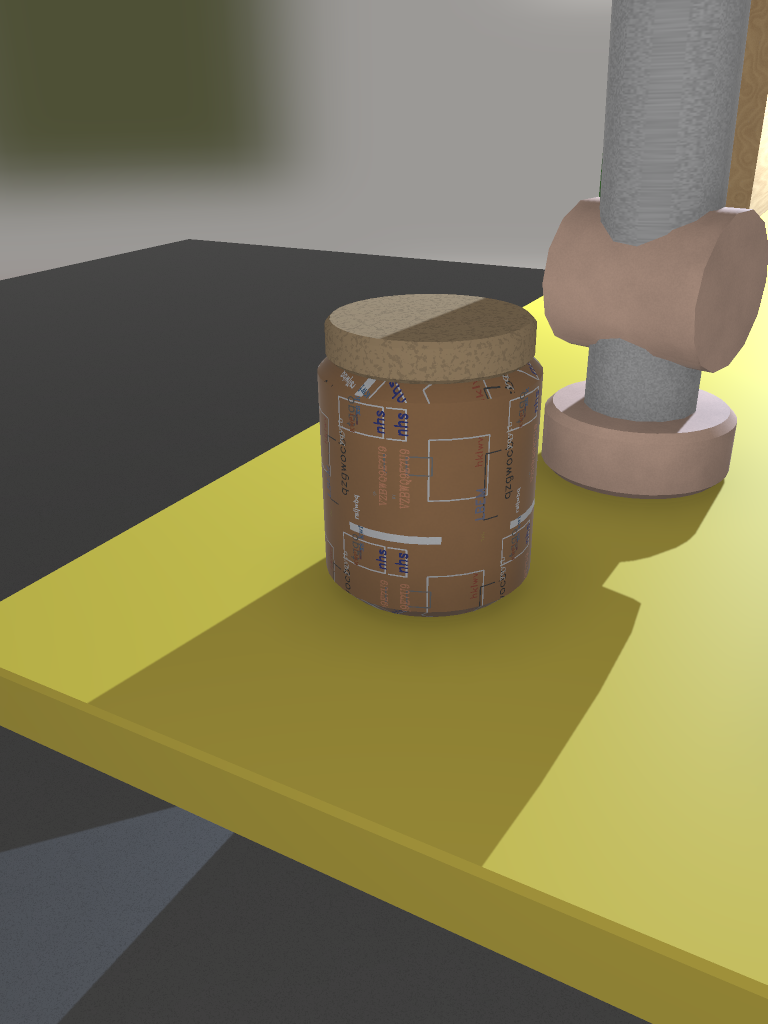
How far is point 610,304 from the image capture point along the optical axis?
16.52 inches

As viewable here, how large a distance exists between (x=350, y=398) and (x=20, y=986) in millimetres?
1043

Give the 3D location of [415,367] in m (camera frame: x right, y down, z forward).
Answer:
(0.011, -0.049, 0.301)

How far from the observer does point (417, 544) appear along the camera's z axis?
326 millimetres

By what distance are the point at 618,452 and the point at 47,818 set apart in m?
1.157

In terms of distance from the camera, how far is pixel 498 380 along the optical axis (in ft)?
1.018

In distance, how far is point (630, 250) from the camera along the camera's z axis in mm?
409

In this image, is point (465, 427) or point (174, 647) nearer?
point (465, 427)

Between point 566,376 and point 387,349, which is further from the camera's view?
point 566,376

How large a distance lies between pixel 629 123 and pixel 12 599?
0.335m

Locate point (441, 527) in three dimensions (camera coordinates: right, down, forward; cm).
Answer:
(2.1, 0.6, 32.3)

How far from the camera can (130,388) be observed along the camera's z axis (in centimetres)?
312.9

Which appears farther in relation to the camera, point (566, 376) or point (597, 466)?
point (566, 376)

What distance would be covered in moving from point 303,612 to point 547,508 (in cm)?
14.6

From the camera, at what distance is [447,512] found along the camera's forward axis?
1.051 ft

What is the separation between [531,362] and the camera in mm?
330

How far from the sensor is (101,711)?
0.977 feet
